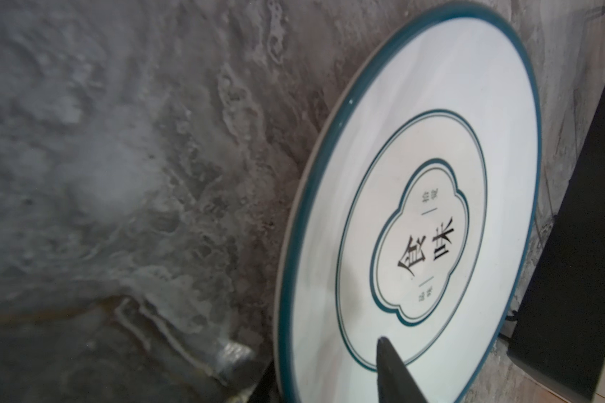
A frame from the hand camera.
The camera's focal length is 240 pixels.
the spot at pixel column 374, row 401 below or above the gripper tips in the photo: Below
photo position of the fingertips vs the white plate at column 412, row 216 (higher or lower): Lower
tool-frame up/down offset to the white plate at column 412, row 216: Up by 3.6 centimeters
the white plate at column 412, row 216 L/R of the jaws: Right
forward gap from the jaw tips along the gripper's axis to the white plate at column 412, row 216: 4.0 centimeters
